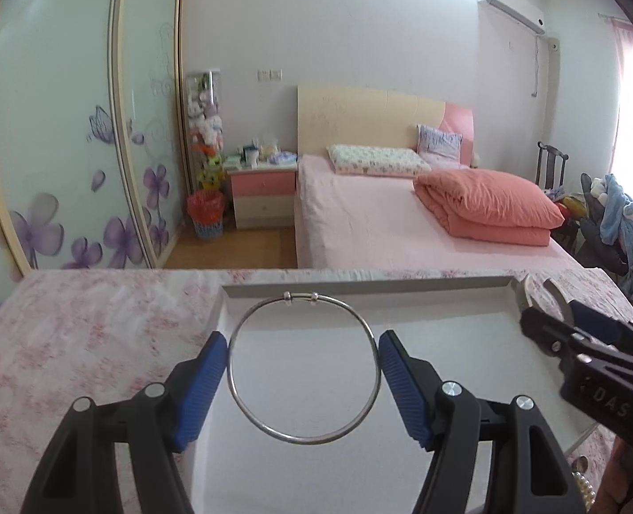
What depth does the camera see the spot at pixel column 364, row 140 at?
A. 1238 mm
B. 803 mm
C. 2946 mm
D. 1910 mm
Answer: D
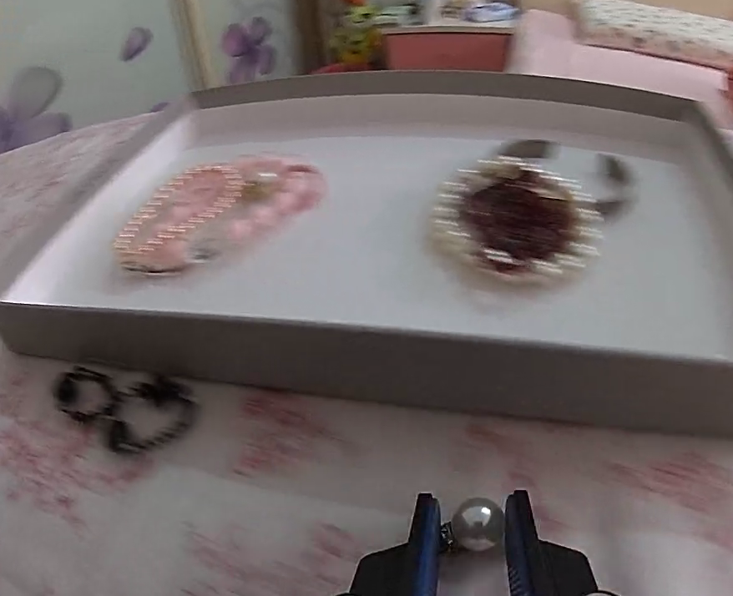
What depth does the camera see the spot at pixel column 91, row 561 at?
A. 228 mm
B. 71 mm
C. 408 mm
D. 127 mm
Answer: D
